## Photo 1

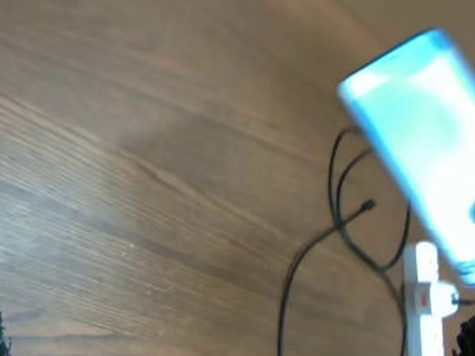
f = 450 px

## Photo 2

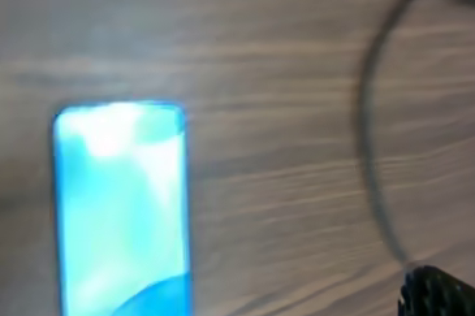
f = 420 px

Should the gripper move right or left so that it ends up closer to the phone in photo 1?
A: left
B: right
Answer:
B
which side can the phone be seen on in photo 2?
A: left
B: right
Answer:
A
